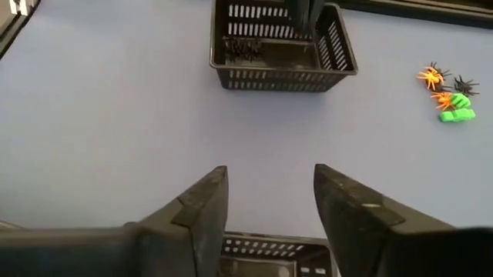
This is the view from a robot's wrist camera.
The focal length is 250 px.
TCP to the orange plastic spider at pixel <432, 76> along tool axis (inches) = 9.7
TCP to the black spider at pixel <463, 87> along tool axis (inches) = 9.6
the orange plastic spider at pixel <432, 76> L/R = right
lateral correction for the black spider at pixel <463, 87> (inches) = 11.1 right
